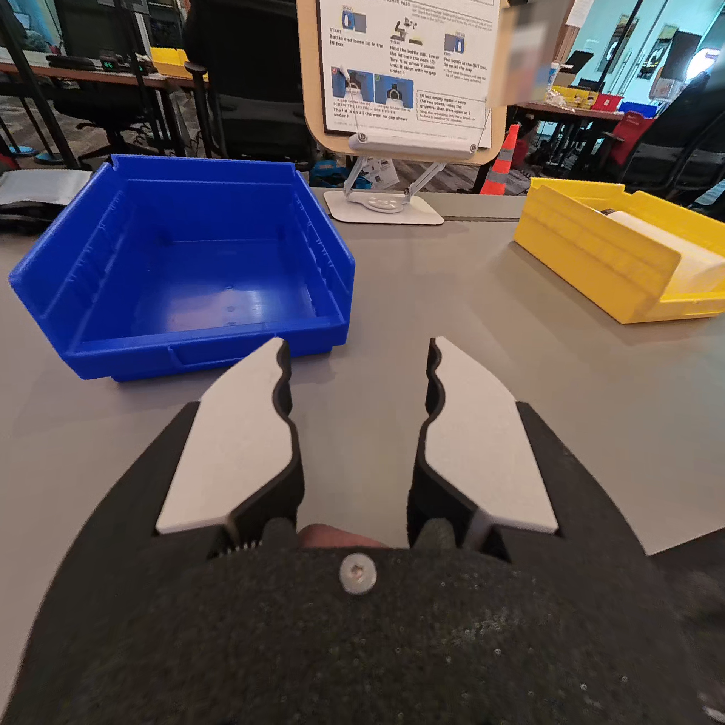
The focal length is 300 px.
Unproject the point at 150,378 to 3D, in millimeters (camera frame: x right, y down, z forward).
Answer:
(-182, 14, 262)

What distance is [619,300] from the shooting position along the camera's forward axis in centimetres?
40.6

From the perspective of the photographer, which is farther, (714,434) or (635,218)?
(635,218)

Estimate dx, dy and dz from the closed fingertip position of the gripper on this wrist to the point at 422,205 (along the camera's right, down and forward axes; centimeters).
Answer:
(13.1, -33.1, 51.8)

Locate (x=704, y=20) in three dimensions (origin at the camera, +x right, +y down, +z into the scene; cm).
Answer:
(495.9, -497.0, 441.6)

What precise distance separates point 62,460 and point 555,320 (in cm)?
51.2

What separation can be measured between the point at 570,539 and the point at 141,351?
0.856ft

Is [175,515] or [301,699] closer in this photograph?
[301,699]

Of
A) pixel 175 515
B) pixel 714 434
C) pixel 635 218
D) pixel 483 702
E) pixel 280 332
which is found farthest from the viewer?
pixel 635 218

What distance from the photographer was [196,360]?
245 millimetres

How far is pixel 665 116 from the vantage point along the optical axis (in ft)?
6.674

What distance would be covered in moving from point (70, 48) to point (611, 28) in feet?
21.267

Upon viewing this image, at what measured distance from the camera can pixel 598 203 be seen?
57.6 cm

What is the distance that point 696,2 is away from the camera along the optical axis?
4325 mm

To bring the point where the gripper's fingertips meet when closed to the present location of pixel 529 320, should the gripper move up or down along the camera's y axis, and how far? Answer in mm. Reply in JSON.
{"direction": "up", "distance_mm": 45}

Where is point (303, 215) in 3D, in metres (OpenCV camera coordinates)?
(-0.071, -0.178, 0.367)

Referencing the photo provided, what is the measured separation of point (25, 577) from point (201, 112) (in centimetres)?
208.0

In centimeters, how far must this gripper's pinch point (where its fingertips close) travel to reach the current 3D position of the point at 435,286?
32.2

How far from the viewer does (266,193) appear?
426 mm

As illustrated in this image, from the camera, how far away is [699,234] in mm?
469

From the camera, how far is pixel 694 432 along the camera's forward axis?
0.950ft

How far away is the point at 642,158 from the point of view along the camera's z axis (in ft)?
7.378

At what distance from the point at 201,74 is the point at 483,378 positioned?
1987 millimetres

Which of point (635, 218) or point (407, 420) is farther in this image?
point (635, 218)

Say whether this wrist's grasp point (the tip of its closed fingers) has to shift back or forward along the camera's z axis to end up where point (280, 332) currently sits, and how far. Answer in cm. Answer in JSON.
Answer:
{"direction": "forward", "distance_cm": 10.7}

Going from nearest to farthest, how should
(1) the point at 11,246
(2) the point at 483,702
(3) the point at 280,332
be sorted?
1. (2) the point at 483,702
2. (3) the point at 280,332
3. (1) the point at 11,246

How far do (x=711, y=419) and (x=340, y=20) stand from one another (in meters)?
0.652
